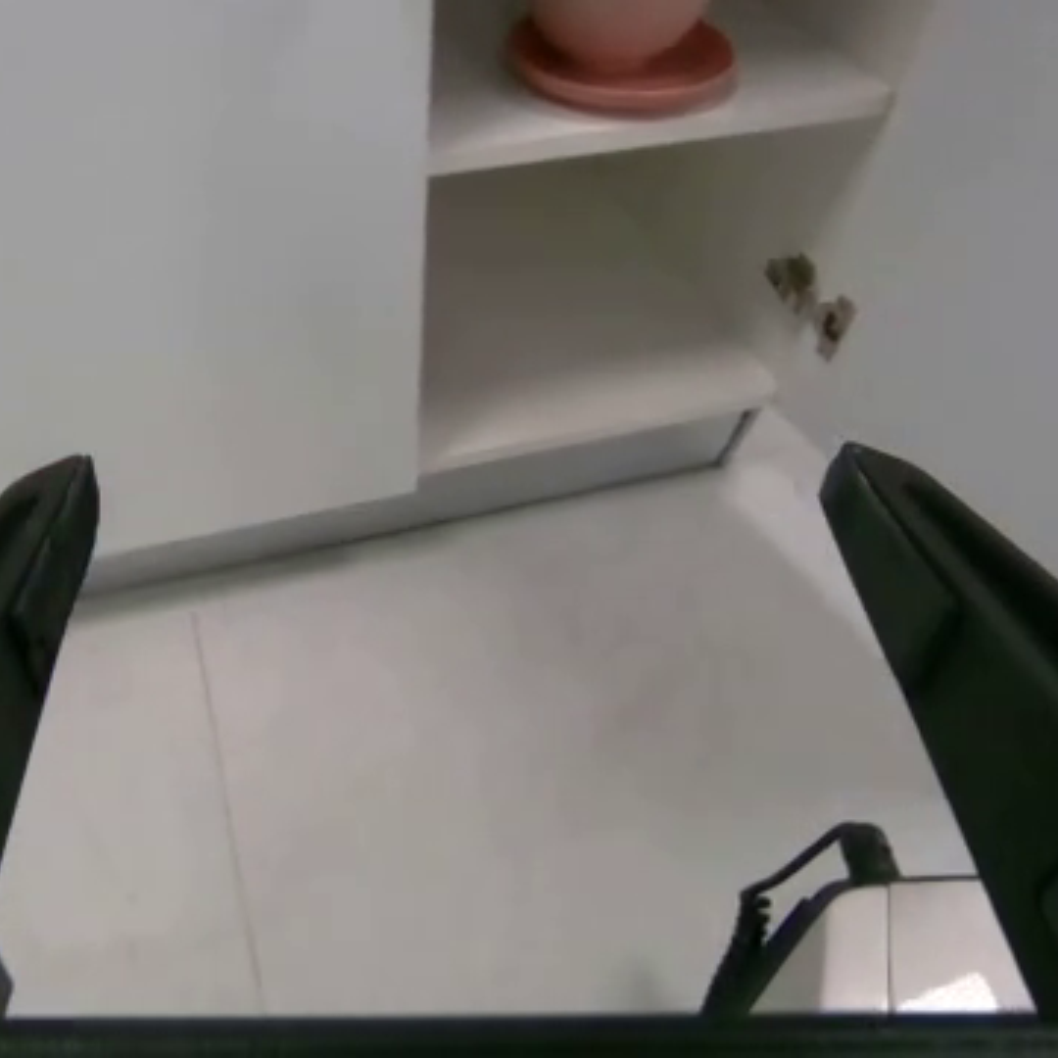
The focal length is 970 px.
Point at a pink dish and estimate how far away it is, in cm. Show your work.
Position in the image: (686, 77)
Edge pixels: (512, 66), (735, 70)
Size in pixels = sqrt((735 - 512)^2 + (70 - 66)^2) = 223 px
Physical size ≈ 16.1 cm
Distance from the camera = focal length * physical size / size in pixels = 970 * 16.1 / 223 = 70.0 cm
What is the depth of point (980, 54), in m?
0.647
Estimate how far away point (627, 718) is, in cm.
81.5
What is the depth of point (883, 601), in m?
0.116
